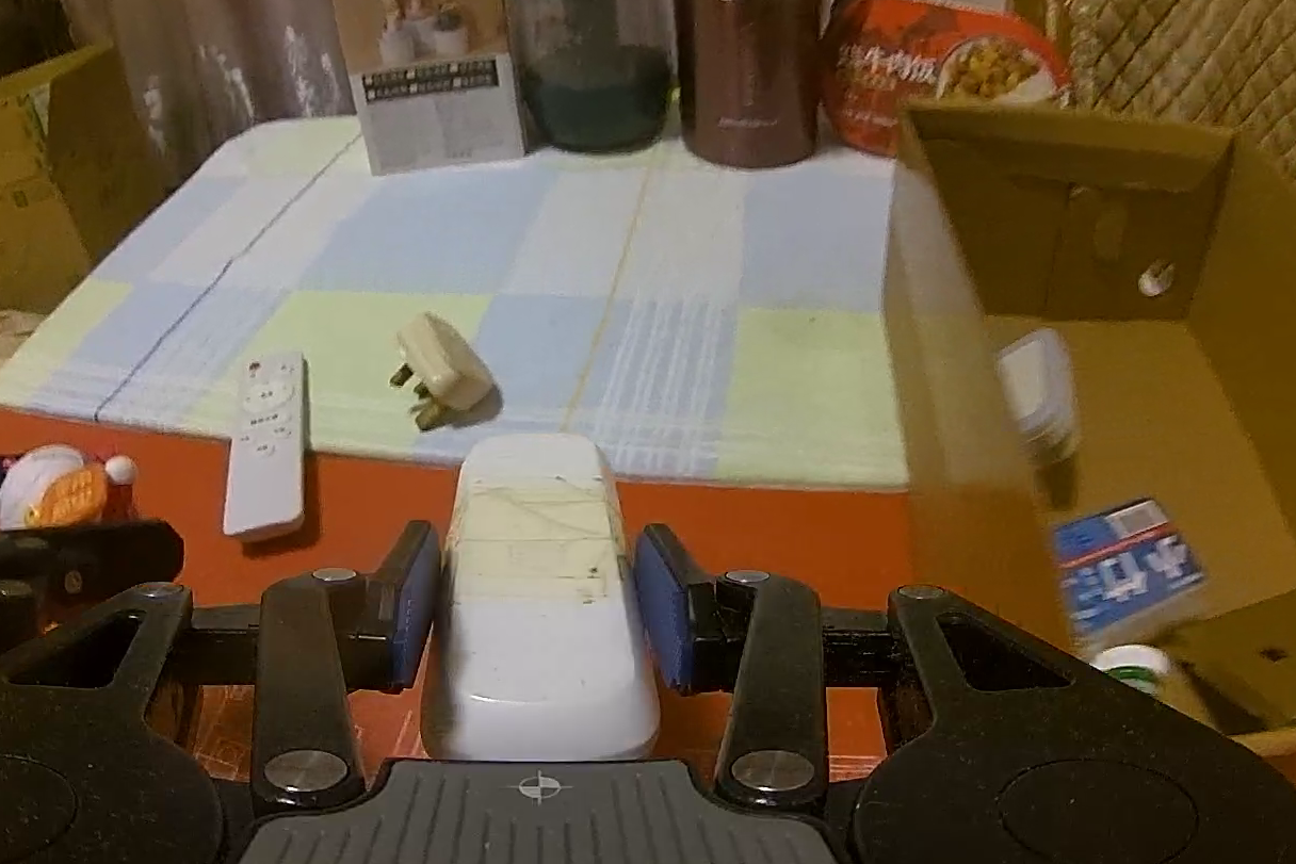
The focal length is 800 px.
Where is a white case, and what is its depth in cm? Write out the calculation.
Pixel: (541, 605)
Edge pixels: (443, 598), (635, 598)
Apparent span = 635 − 443 = 192 px
True span ≈ 3.1 cm
Depth = focal length × true span / apparent span = 800 × 3.1 / 192 = 12.9 cm
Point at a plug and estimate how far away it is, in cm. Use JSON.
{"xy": [442, 373], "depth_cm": 38.3}
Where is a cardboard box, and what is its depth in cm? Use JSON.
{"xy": [1181, 381], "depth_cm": 33.7}
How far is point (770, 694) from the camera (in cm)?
7.0
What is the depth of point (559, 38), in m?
0.580
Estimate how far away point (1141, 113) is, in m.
0.521
